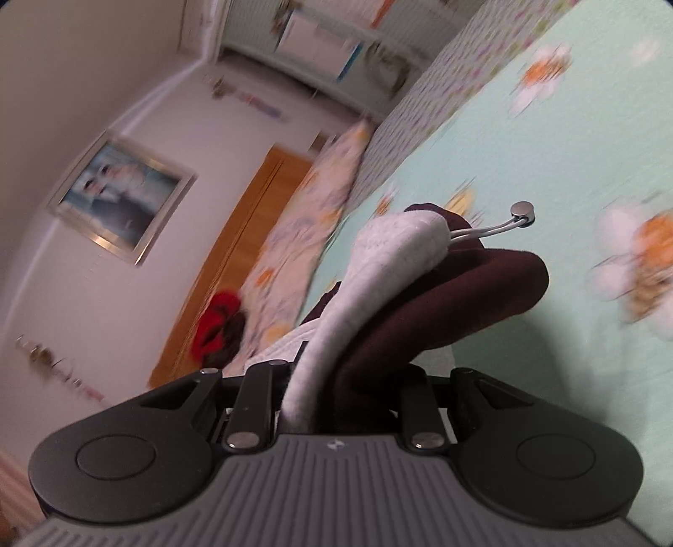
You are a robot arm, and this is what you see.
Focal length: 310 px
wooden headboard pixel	x=236, y=261
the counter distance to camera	No counter in this image
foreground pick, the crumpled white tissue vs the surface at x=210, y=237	Not in frame
